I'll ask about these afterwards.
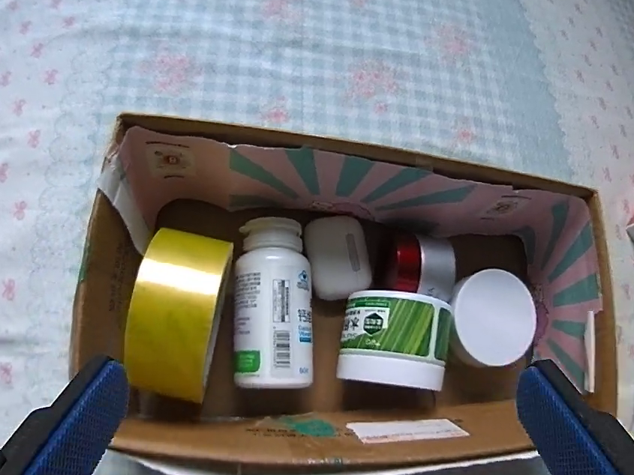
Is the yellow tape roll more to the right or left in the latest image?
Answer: left
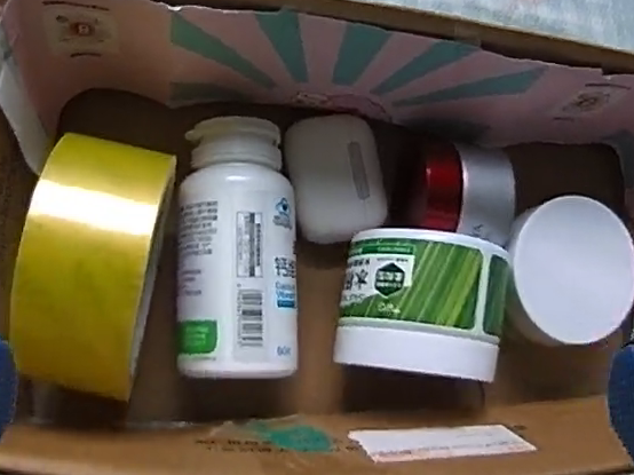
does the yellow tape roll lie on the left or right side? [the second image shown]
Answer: left
